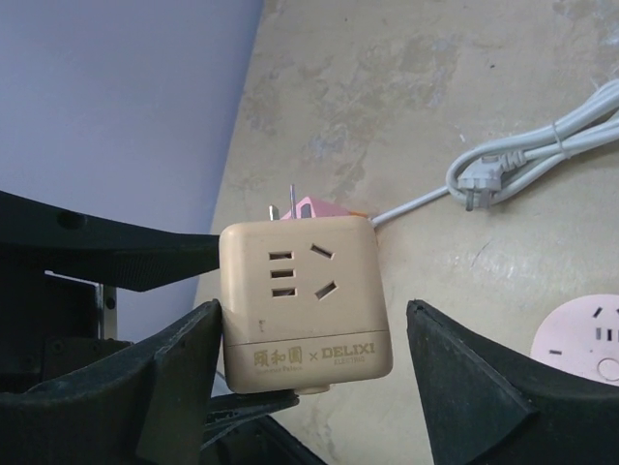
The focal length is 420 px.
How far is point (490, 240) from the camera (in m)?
0.374
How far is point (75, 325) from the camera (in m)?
0.182
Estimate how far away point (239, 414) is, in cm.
16.3
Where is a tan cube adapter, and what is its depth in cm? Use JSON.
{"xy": [308, 341], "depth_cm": 13.5}
